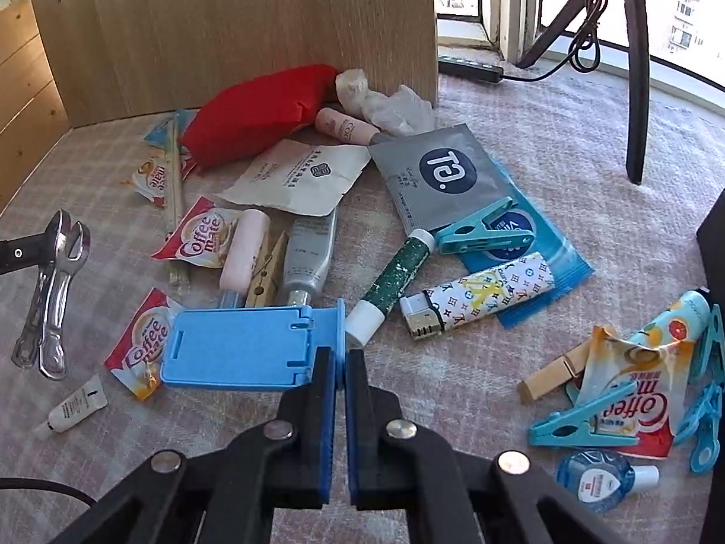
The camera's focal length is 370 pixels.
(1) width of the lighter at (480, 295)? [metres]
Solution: 0.022m
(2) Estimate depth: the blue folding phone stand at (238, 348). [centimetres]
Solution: 13.7cm
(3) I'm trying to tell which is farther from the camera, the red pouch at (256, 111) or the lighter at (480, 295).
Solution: the red pouch
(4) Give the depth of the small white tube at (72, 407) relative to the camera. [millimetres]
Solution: 181mm
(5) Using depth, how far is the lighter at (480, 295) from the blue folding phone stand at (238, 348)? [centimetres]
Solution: 11.6cm
